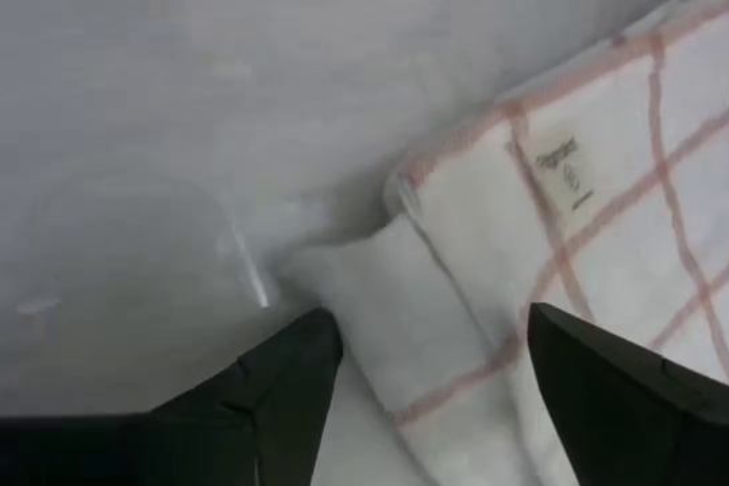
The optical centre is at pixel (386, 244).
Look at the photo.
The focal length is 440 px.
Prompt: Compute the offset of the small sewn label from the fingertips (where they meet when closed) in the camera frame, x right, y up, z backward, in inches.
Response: (1.6, 1.8, -0.9)

